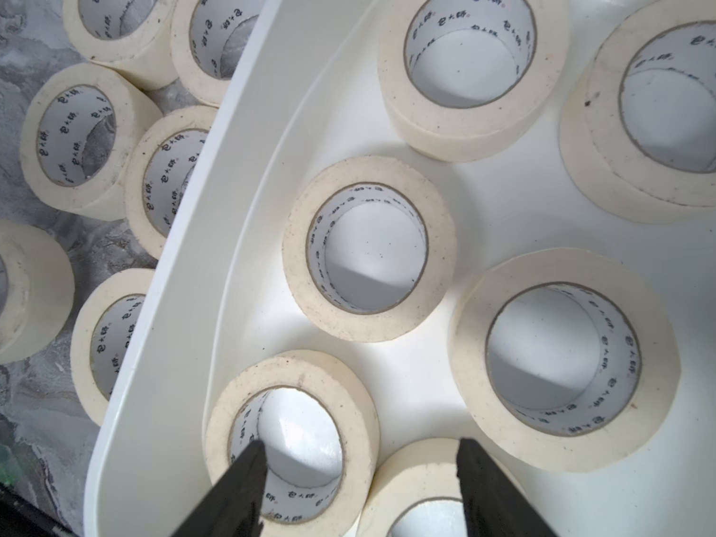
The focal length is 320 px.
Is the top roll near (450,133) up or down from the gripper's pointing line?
In the end effector's frame, pointing straight at the top roll near (450,133) requires the gripper to move up.
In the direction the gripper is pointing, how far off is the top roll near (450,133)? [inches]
Around 6.3 in to go.
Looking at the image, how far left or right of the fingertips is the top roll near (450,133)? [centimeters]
5.3 cm to the right to line up with the top roll near (450,133).
